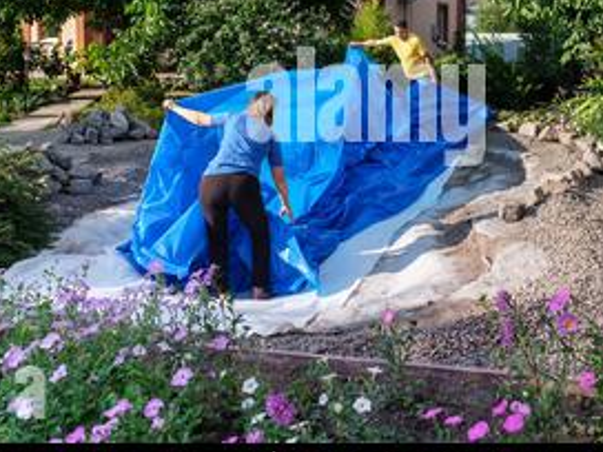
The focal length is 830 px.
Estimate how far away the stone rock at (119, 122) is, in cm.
1021.9
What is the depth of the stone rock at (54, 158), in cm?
788.7
